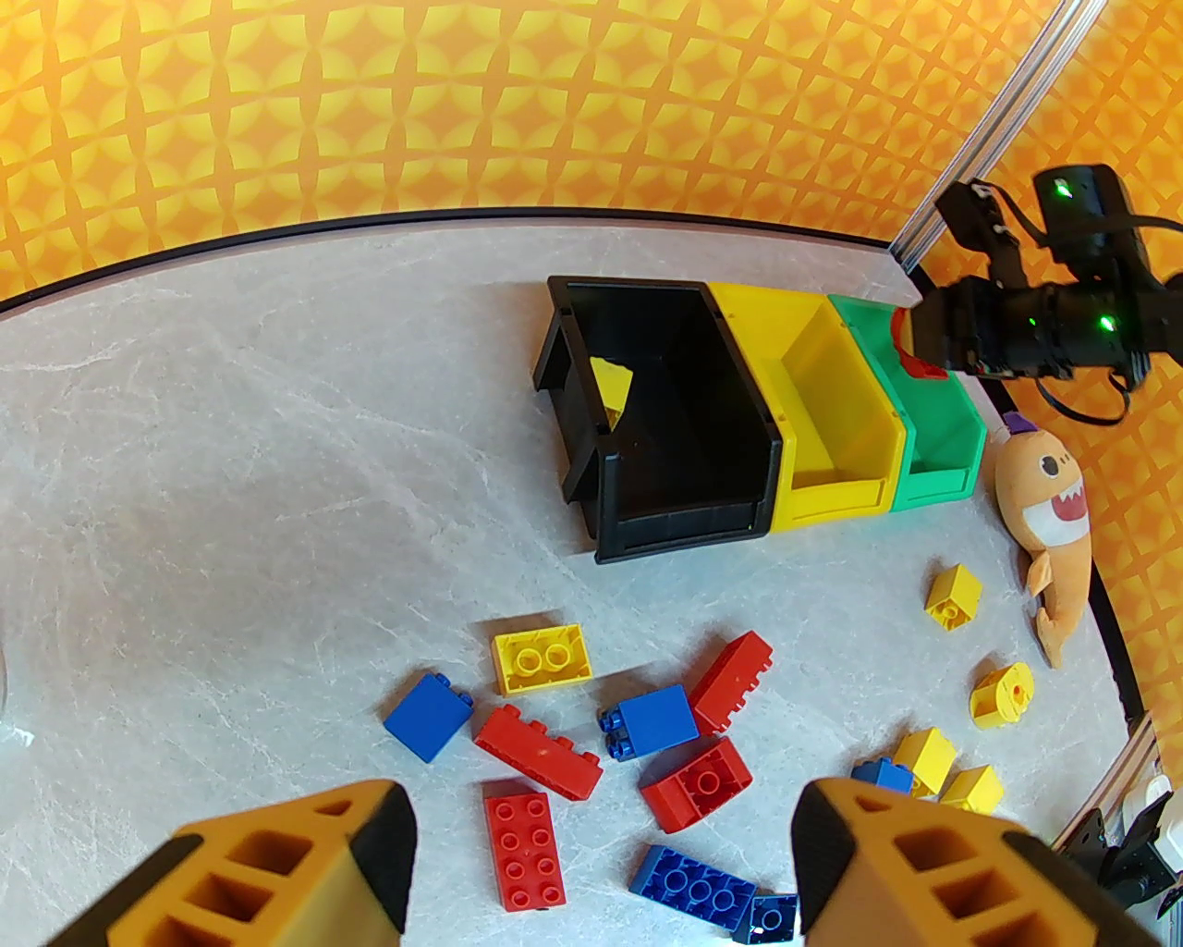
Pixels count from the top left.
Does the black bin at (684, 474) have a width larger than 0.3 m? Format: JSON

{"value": false}

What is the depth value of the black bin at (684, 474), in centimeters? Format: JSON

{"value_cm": 43.1}

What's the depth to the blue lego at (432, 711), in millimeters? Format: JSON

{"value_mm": 301}

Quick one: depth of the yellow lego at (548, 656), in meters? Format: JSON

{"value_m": 0.337}

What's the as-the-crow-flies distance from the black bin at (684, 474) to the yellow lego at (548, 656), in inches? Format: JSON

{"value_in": 6.5}

